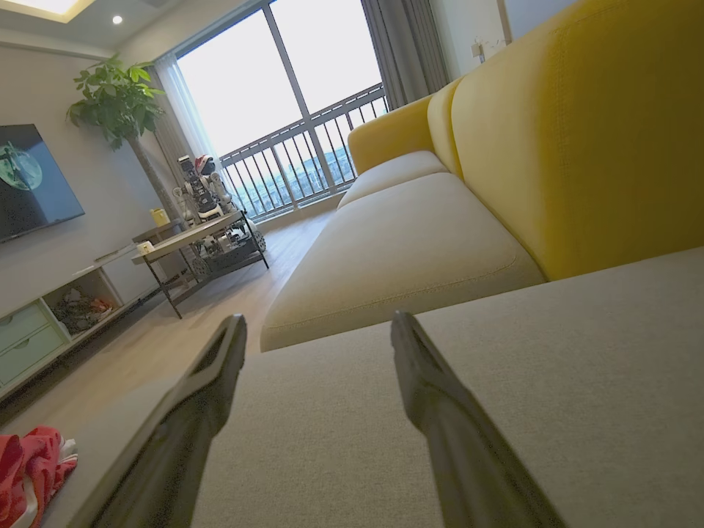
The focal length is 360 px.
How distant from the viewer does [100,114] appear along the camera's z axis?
8.452 ft

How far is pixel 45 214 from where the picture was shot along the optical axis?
2.089 m

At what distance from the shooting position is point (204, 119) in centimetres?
346.9

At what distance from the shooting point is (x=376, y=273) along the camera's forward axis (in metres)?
0.737

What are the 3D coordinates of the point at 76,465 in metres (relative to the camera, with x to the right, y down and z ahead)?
(-0.353, 0.261, 0.424)

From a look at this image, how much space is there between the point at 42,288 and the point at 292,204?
7.253 ft

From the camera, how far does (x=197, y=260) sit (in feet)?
8.961

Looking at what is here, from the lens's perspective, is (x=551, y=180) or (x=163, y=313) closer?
(x=551, y=180)

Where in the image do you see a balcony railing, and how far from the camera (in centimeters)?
(306, 161), 347.0 centimeters

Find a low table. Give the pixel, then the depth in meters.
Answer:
[195, 234], 1.969 meters

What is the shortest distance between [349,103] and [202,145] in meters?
1.482

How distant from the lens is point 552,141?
0.505m

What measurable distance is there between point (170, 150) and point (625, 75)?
3753 mm

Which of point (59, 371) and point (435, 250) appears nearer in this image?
point (435, 250)

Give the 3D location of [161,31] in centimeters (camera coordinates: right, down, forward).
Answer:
(-171.8, -212.3, 307.4)

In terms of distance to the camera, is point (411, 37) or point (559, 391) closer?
point (559, 391)

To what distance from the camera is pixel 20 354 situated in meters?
1.633

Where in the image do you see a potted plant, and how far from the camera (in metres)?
(117,95), 2.577 metres

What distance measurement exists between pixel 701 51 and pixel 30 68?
3.486 metres

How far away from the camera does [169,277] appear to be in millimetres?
2725
